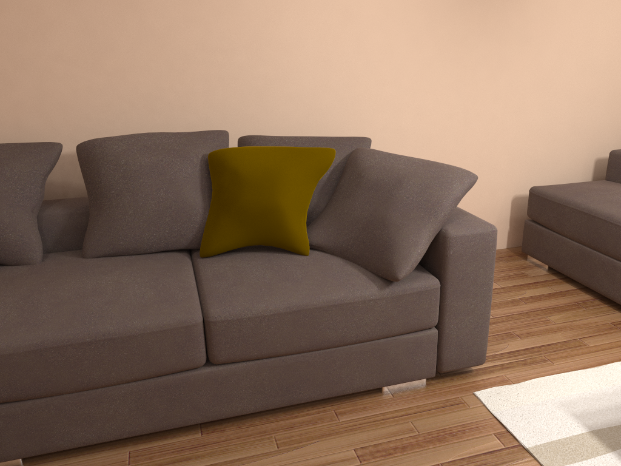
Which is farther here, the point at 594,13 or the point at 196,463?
the point at 594,13

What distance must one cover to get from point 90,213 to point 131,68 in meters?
0.92

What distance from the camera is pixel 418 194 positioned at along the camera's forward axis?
2.36 metres

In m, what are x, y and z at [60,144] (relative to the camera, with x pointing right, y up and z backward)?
(-1.30, 0.46, -2.79)

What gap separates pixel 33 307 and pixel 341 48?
2294mm

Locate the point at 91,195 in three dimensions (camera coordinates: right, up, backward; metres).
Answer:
(-1.09, 0.19, -2.69)

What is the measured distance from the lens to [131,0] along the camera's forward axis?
9.70ft

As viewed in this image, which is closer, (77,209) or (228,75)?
(77,209)

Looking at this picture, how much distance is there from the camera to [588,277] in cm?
333

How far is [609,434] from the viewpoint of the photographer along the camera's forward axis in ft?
7.07

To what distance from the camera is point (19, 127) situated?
2999mm

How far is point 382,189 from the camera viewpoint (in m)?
2.45

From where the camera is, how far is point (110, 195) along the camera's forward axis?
8.61 ft

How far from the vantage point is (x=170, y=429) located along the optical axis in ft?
7.44

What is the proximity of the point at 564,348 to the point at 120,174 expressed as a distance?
95.1 inches

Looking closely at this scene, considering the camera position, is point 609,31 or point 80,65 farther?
point 609,31

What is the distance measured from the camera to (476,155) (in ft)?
12.6

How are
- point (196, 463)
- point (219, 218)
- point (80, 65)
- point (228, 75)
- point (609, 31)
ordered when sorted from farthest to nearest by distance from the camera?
point (609, 31) > point (228, 75) > point (80, 65) > point (219, 218) > point (196, 463)

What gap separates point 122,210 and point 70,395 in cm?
93

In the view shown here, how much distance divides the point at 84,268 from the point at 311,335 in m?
1.11

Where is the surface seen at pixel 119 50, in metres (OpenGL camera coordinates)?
(-1.07, 1.02, -3.02)

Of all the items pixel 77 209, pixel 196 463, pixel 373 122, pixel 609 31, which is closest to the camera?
pixel 196 463

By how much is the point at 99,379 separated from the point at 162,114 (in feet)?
5.60
